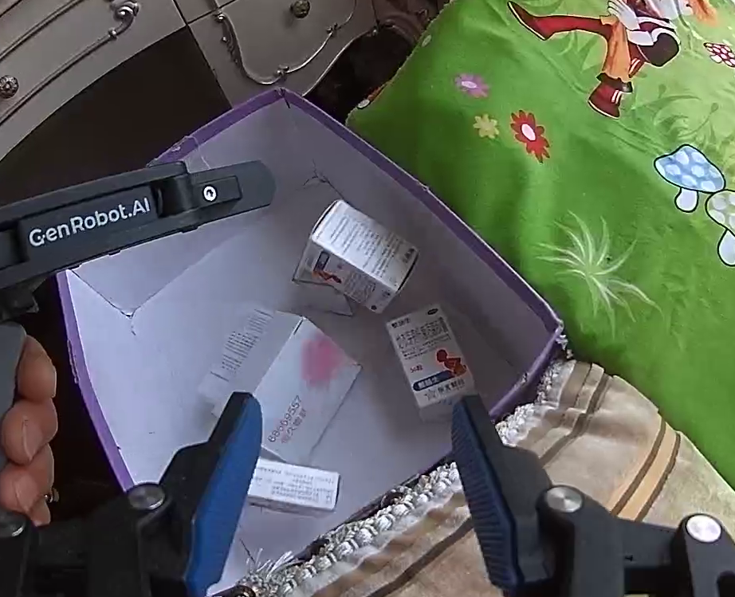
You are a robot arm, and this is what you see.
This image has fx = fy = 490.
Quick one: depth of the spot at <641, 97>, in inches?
approx. 12.1 in

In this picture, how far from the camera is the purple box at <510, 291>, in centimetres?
approx. 26.5 cm

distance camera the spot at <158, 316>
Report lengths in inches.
approx. 16.8 in

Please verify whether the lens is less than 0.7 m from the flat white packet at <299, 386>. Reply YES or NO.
YES

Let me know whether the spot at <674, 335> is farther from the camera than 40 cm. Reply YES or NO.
NO

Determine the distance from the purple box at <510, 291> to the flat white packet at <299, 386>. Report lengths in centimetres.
approx. 15.5 cm

